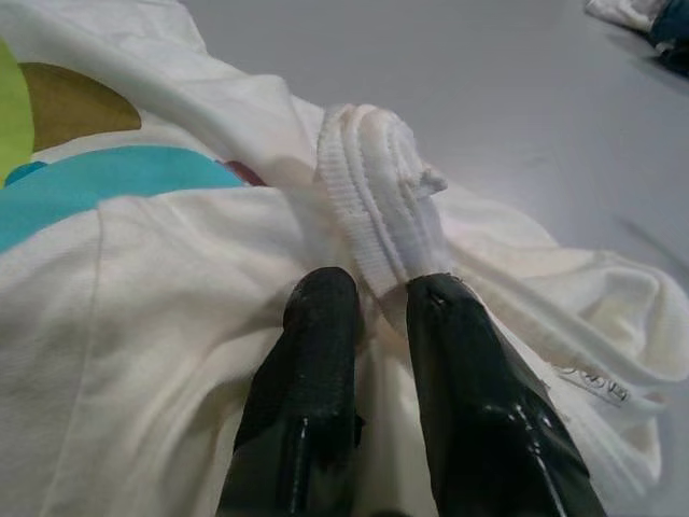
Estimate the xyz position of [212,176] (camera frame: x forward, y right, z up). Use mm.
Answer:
(124, -38, 25)

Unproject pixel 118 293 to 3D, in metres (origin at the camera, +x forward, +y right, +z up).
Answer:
(0.079, -0.041, -0.005)

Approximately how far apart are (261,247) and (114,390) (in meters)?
0.05

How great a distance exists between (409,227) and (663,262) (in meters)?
0.18

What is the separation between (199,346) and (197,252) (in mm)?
23

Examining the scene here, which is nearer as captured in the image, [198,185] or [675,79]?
[198,185]

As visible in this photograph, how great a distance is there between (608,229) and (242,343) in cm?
21.1

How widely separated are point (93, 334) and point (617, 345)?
0.13m

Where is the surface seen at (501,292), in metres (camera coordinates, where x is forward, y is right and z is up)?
(0.124, 0.044, -0.008)

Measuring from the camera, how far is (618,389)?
4.63 inches

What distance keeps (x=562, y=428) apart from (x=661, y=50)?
1.568 feet

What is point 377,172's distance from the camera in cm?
9.9

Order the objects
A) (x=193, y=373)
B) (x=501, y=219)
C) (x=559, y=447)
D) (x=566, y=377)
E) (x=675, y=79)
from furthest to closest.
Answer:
1. (x=675, y=79)
2. (x=501, y=219)
3. (x=566, y=377)
4. (x=193, y=373)
5. (x=559, y=447)

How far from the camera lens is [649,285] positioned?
142 millimetres

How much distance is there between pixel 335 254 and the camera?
110 mm

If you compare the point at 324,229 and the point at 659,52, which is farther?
the point at 659,52

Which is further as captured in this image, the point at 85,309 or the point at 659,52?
the point at 659,52

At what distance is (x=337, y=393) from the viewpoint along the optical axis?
0.06 meters

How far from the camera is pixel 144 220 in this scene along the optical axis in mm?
93

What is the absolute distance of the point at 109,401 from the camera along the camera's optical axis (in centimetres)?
7.4

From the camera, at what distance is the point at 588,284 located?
14.0 cm

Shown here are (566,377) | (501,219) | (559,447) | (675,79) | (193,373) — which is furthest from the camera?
(675,79)

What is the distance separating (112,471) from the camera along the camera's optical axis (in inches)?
2.78
